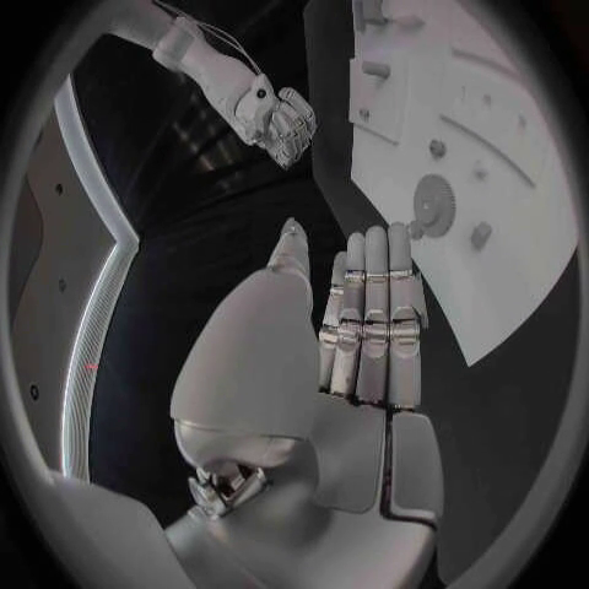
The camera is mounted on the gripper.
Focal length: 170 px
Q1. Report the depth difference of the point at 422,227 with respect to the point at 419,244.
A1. -1.2 inches

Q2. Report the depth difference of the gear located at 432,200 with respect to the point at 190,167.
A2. -33.7 inches

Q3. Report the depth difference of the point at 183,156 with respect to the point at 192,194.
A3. -11.0 inches

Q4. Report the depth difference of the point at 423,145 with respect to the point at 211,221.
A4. -45.4 inches

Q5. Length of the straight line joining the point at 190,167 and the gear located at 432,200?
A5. 58.0 inches

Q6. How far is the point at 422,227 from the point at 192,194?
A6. 62.8 inches

